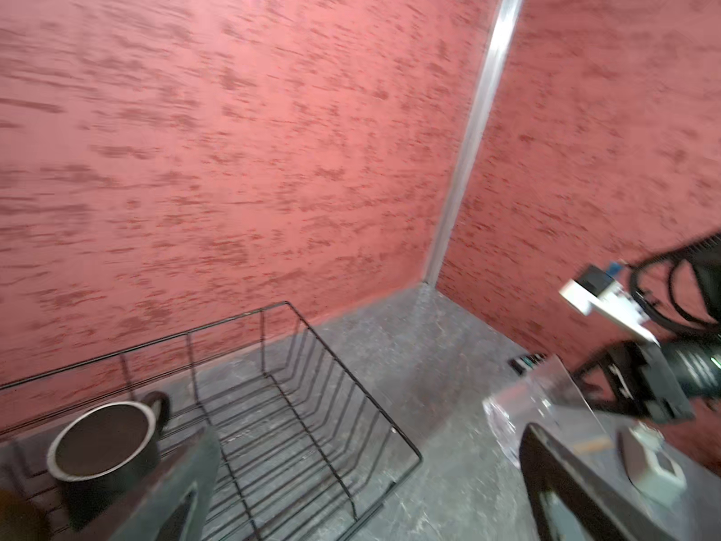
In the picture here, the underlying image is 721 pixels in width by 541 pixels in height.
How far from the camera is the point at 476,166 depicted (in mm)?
841

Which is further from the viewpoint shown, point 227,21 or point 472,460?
point 472,460

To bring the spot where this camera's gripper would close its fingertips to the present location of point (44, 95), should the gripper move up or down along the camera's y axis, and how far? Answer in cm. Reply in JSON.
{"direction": "up", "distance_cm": 21.2}

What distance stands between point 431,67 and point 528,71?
266 millimetres

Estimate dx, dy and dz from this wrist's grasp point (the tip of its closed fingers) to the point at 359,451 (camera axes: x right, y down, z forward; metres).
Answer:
(-0.003, 0.212, 0.376)

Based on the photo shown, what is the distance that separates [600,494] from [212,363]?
604mm

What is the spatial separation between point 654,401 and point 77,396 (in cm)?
71.7

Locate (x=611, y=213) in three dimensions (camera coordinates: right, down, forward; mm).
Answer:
(546, -117, 641)

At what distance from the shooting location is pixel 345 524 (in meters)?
0.386

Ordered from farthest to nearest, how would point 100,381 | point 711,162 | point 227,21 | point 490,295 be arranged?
1. point 490,295
2. point 711,162
3. point 100,381
4. point 227,21

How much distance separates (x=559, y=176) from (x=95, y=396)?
98.2 centimetres

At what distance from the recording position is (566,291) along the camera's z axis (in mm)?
337

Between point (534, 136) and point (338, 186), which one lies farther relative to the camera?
point (534, 136)

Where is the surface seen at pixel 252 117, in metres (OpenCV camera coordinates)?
(-0.155, -0.205, 0.439)

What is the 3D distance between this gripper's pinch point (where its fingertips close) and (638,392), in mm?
328

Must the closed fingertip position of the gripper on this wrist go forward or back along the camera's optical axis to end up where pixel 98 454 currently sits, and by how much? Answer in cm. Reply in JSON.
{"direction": "forward", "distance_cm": 20.0}

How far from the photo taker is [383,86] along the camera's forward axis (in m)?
0.567

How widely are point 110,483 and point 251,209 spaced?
0.356 metres

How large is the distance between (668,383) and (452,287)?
2.359 ft

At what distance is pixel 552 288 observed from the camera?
2.481 ft

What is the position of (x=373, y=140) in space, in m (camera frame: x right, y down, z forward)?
(0.028, -0.245, 0.609)

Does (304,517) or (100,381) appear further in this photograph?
(100,381)

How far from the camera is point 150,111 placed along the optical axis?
36.4 centimetres

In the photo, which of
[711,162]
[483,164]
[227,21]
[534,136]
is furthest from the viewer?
[483,164]

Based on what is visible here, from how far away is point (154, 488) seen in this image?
0.070 metres

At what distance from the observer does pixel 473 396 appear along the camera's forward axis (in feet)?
1.993

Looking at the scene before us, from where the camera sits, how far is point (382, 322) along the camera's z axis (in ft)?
2.480
